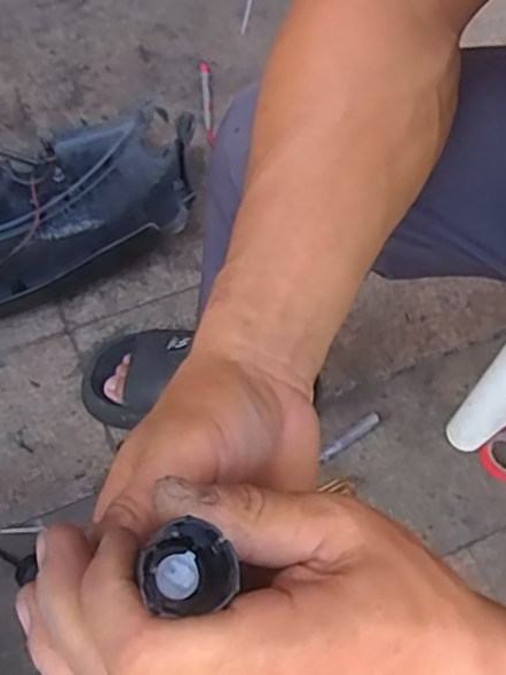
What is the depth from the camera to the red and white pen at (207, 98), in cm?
101.3
